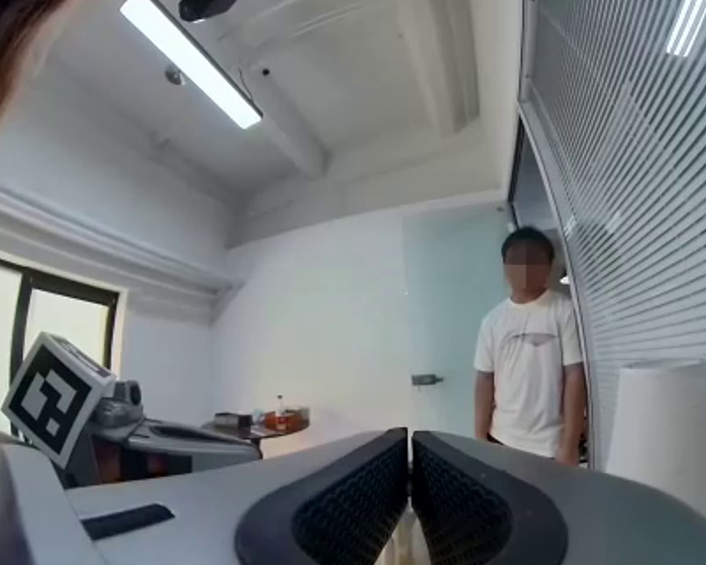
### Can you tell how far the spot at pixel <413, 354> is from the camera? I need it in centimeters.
186.8 centimeters

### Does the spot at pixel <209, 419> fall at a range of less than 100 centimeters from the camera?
no

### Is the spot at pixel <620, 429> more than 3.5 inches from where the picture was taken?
yes

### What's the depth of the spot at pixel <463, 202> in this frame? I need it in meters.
2.013 meters

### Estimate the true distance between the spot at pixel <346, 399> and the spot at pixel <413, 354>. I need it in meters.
0.672 meters

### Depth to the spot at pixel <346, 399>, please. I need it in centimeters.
203.6 centimeters

